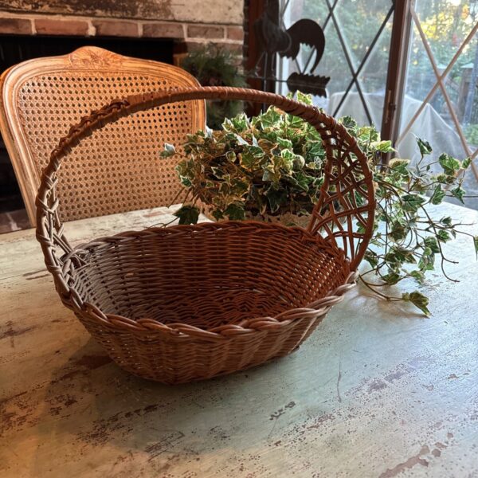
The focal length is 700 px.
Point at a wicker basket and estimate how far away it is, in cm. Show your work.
Location: (211, 264)
Edge pixels: (63, 298), (371, 226)
Size in the image = √((371 - 63)² + (298 - 226)²) = 316 px
Physical size ≈ 36.9 cm
Depth = focal length · physical size / size in the image = 700 · 36.9 / 316 = 81.7 cm
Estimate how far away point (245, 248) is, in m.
0.875
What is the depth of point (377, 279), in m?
0.908
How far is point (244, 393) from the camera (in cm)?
69.3
